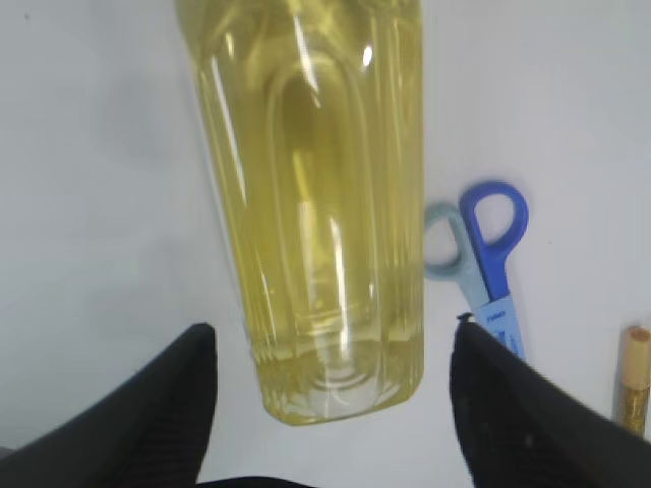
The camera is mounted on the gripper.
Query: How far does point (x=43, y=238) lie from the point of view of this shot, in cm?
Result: 18.4
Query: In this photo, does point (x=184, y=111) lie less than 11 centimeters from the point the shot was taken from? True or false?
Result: False.
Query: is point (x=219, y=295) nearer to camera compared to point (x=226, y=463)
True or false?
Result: True.
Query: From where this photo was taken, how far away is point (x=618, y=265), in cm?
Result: 23.8
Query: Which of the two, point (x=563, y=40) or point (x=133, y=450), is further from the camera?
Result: point (x=563, y=40)
